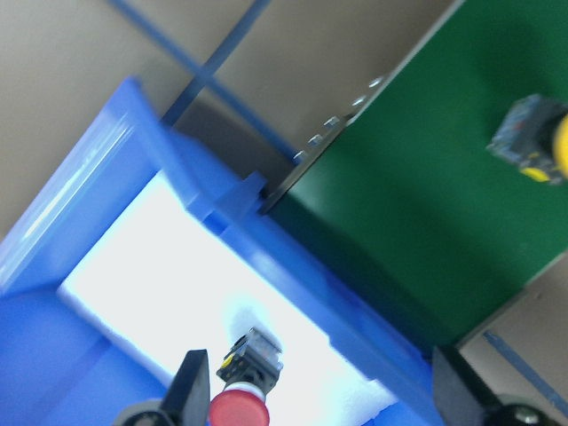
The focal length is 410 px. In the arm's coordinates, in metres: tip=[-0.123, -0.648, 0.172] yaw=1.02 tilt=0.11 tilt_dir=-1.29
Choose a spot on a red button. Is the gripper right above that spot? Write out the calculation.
Red button: pixel (235, 407)
Going straight down, the gripper lands at: (318, 315)
Error right in the image ≈ -0.051 m
Error up in the image ≈ -0.074 m
Image right, in the arm's axes = (cos(yaw), sin(yaw)) = (cos(1.02), sin(1.02)) = (0.523, 0.852)
Image up, in the arm's axes = (-sin(yaw), cos(yaw)) = (-0.852, 0.523)
Move = error right × image right + error up × image up = -0.051 × (0.523, 0.852) + (-0.074) × (-0.852, 0.523) = (0.036, -0.082) m
Target = tip + move = (-0.123, -0.648) + (0.036, -0.082) = (-0.087, -0.730) m
Length of the move = √(0.036² + (-0.082)²) = 0.090 m
Lined up (within 0.02 m)? 0.090 ≥ 0.02, so no
